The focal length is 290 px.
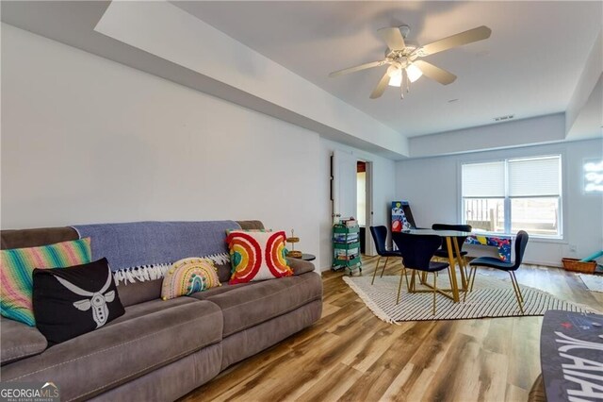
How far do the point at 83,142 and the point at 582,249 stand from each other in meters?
7.22

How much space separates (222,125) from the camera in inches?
122

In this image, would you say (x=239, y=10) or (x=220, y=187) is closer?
(x=239, y=10)

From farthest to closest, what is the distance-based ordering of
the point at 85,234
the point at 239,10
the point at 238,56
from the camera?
the point at 238,56, the point at 239,10, the point at 85,234

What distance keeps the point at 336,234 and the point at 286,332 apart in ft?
8.58

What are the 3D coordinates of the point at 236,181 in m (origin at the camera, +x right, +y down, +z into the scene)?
(-0.74, -0.22, 3.21)

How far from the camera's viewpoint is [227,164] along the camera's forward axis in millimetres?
3125

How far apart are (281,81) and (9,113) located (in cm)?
233

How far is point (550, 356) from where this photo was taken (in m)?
1.25

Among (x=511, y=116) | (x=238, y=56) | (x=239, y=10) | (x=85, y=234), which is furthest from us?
(x=511, y=116)

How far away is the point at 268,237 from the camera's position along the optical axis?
8.41 ft

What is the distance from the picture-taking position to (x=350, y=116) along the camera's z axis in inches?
179

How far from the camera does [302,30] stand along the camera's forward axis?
2.61m

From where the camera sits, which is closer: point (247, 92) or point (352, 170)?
point (247, 92)

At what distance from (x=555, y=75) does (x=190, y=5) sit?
4067 mm

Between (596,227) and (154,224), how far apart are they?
667 cm

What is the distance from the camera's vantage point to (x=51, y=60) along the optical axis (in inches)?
79.7

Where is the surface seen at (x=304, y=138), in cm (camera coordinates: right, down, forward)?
(5, -92, 418)

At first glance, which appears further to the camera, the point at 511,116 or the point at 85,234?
the point at 511,116

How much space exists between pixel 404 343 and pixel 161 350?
1.84 m

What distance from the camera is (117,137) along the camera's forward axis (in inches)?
91.5

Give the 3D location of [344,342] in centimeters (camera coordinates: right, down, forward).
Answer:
(35, 116, 236)

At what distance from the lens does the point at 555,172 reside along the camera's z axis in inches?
207
